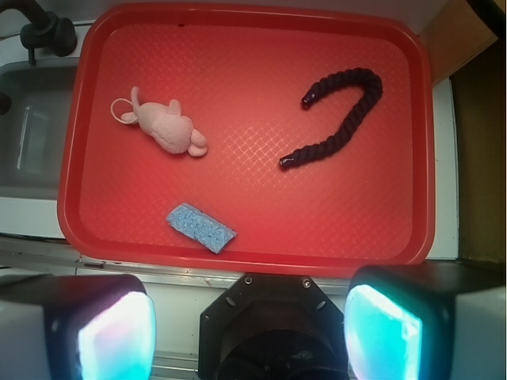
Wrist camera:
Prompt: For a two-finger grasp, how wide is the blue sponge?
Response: 2.9 cm

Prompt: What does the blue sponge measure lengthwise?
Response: 6.8 cm

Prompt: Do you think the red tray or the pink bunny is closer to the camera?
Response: The pink bunny

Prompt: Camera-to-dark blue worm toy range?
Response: 29.3 cm

